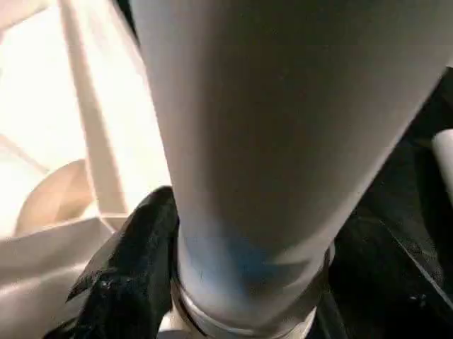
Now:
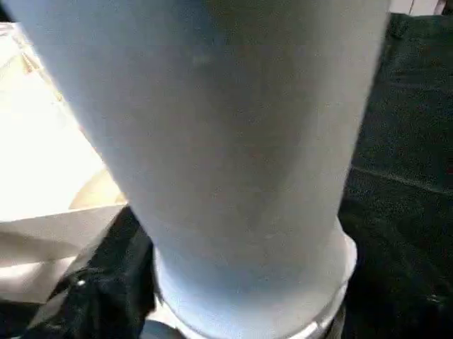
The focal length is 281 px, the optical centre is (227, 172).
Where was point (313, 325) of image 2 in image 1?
out of view
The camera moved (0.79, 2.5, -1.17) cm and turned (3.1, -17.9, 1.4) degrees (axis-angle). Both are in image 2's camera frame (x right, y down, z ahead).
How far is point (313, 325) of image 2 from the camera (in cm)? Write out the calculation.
In image 1: out of view, so can't triangulate
Depth by eye ≈ 7.0 cm
